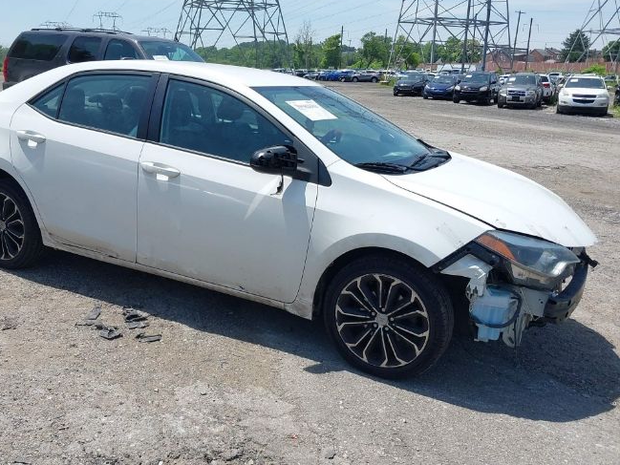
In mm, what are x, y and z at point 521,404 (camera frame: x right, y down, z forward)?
(1156, 943, 3837)

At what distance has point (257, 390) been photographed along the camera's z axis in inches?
147

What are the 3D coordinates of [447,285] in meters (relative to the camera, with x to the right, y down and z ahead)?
(0.76, 0.30, 3.85)

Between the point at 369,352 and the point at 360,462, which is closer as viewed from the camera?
the point at 360,462

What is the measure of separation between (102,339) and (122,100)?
1670 mm

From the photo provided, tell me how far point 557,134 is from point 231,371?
17.9m

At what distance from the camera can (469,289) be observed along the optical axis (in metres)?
3.71

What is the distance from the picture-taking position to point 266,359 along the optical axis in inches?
162

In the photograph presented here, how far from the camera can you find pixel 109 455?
3.06m

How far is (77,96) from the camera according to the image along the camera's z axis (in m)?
4.91

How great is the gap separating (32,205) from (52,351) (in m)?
1.38

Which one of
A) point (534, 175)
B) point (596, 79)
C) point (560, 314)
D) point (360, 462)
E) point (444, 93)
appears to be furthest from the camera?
point (444, 93)

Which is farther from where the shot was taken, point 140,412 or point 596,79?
point 596,79

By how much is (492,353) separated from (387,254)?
3.88ft

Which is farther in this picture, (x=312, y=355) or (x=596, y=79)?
(x=596, y=79)

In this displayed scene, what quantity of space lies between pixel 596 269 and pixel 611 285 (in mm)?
382

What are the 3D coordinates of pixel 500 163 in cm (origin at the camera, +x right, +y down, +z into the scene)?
(347, -126, 1267)

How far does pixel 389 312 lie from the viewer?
12.7ft

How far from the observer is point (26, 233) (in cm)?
503

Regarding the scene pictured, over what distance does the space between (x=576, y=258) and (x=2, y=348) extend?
335 centimetres

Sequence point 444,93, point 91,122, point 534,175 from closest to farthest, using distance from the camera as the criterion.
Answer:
point 91,122, point 534,175, point 444,93

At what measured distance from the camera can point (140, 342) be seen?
13.8 feet

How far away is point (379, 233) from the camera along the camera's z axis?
378cm
